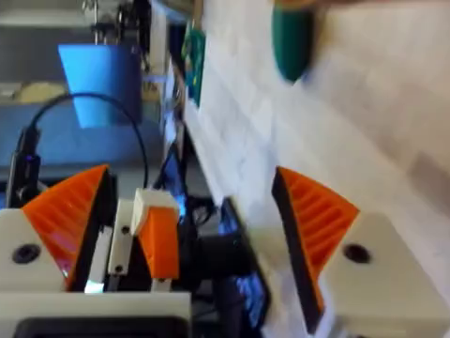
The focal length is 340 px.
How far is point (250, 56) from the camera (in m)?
0.481
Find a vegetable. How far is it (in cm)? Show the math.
Position in the image: (292, 42)
Edge pixels: (274, 43), (312, 45)
Apparent size = √((312 − 274)² + (45 − 43)²) = 38 px
True size ≈ 3.5 cm
Distance from the camera = focal length × true size / apparent size = 340 × 3.5 / 38 = 31.3 cm
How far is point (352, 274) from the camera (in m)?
0.142
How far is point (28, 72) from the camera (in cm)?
458.2
